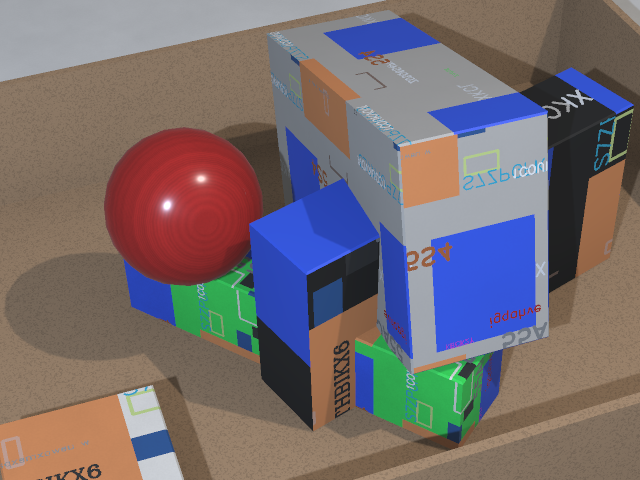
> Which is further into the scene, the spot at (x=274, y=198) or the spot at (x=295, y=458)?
The spot at (x=274, y=198) is farther.
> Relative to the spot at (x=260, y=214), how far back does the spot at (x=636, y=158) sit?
The gap is 14.4 centimetres.
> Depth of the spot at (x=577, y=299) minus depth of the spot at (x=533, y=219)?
The spot at (x=577, y=299) is 11.2 centimetres farther back.
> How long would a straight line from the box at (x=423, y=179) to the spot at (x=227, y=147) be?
10.1 centimetres or so.
